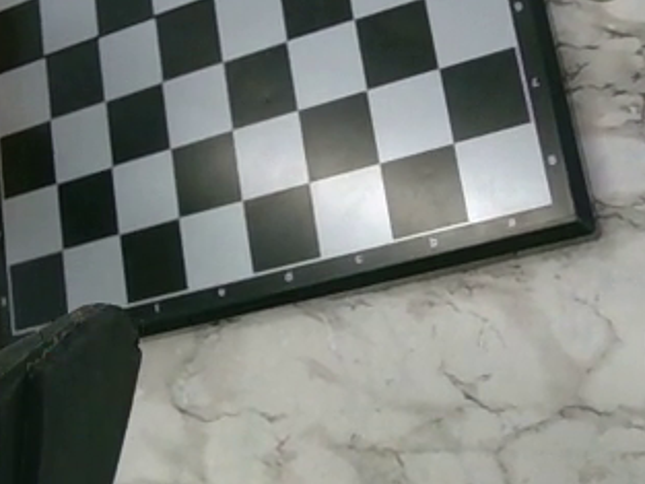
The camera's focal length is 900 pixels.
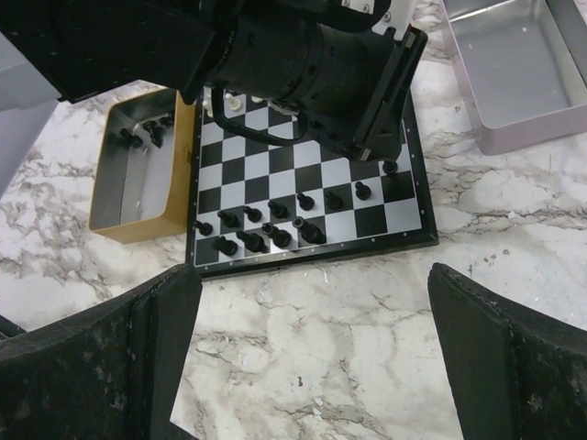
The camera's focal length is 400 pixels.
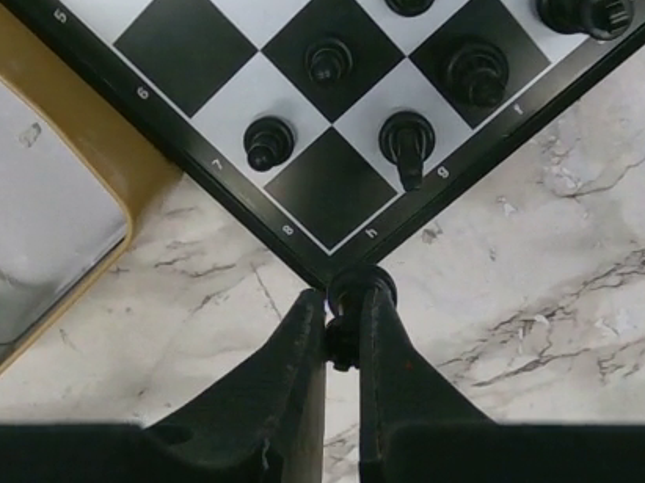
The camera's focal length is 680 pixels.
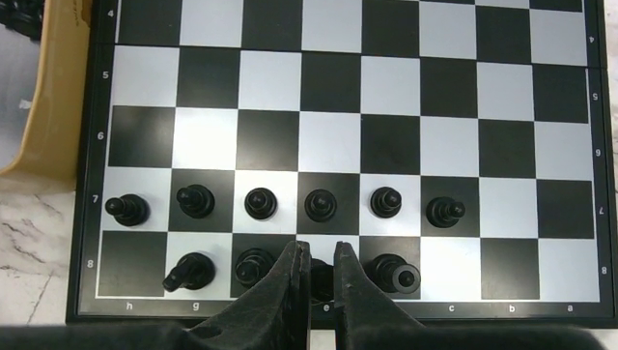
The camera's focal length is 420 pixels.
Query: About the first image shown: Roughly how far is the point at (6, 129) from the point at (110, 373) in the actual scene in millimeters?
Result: My estimate is 333 mm.
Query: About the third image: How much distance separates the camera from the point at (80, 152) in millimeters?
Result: Roughly 187 mm.
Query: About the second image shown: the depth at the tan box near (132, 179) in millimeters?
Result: I'd say 568 mm.
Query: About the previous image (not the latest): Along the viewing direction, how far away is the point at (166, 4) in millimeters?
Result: The point at (166, 4) sits about 202 mm away.
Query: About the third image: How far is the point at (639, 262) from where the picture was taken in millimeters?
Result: Approximately 247 mm.
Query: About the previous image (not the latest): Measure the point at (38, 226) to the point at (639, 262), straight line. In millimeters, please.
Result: Looks like 221 mm.
